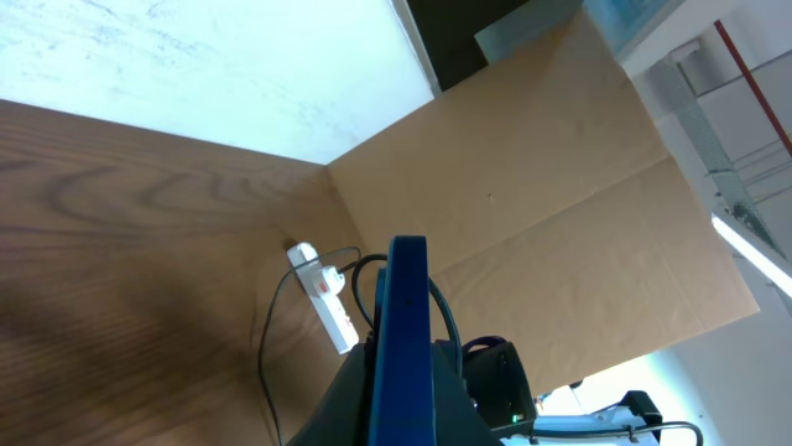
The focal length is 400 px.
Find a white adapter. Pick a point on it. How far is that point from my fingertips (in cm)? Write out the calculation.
Where the fingertips would meet: at (395, 365), depth ≈ 9.5 cm
White adapter: at (323, 283), depth ≈ 67.4 cm
Forward = object depth − fingertip depth = 67.4 − 9.5 = 57.9 cm
Right of the fingertips ≈ -12.6 cm
Down from the fingertips ≈ 6.7 cm
Straight-line distance = √(forward² + right² + down²) = √(57.9² + (-12.6)² + 6.7²) = 59.6 cm
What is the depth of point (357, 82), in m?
0.723
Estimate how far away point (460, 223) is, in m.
1.046
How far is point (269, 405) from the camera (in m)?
0.487
